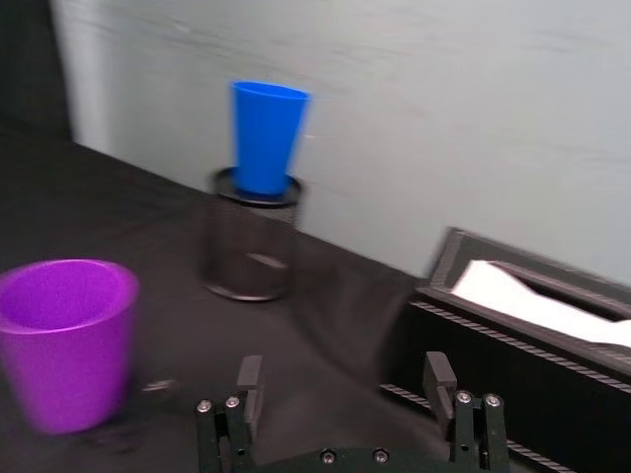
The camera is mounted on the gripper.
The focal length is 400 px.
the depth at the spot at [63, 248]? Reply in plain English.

Somewhere near 14.8 inches.

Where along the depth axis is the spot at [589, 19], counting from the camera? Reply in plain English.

The camera is 21.3 inches from the spot at [589, 19].

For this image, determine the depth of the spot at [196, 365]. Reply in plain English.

The camera is 11.0 inches from the spot at [196, 365].

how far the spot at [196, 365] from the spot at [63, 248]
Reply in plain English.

About 7.8 inches.

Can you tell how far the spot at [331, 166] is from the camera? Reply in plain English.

Around 30.7 inches.

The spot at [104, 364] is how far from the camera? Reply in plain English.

It's 7.8 inches away.

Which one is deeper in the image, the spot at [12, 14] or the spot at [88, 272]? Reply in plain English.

The spot at [12, 14] sits farther back.

